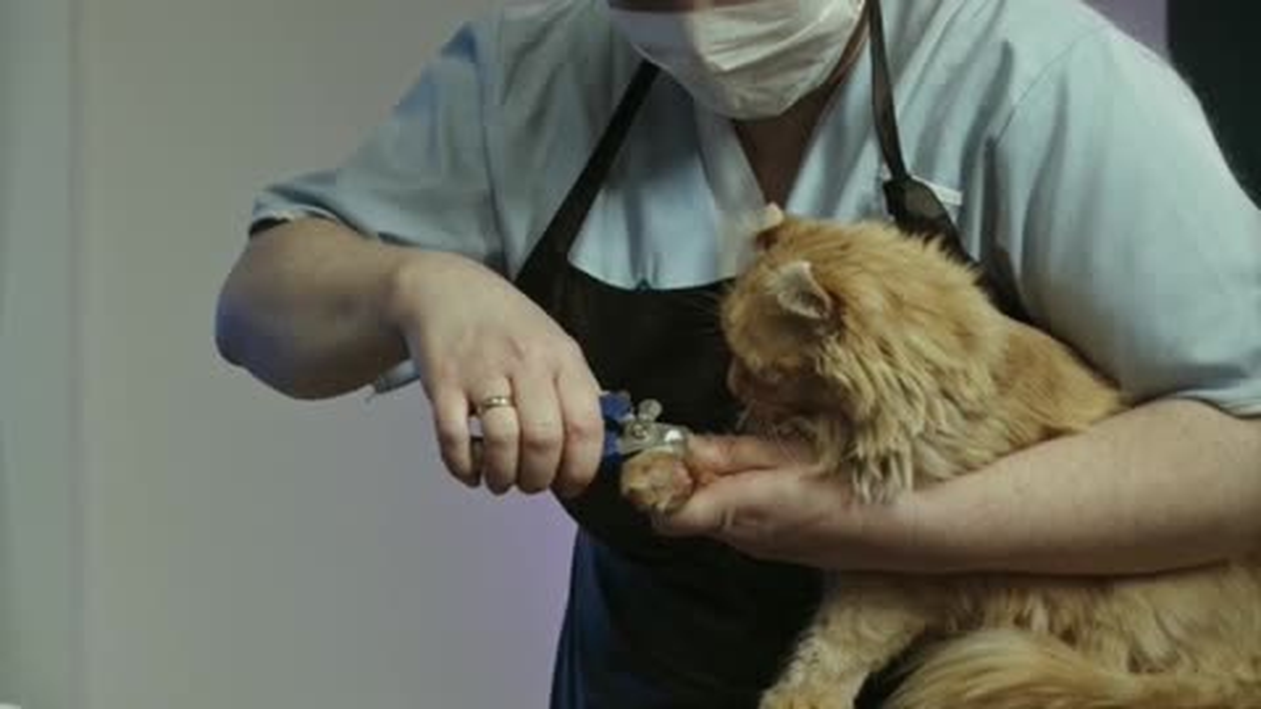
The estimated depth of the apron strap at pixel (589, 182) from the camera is 1.53 m.
